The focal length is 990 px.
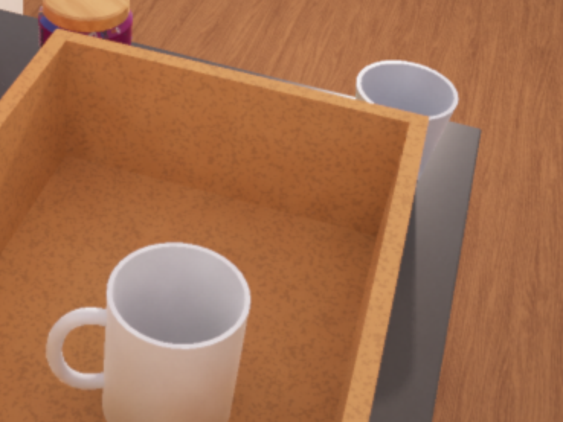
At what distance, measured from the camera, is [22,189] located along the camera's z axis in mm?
759

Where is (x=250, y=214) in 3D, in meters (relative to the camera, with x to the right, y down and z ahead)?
(-0.026, 0.002, 0.825)

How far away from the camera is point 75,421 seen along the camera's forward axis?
648 millimetres

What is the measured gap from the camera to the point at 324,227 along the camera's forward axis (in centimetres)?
82.6

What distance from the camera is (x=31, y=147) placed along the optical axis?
0.754 meters

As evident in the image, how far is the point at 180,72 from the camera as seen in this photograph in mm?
766

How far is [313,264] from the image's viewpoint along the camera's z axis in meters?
0.792

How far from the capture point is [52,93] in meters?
0.771

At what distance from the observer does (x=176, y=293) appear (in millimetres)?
659

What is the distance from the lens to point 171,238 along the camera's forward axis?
0.790 meters
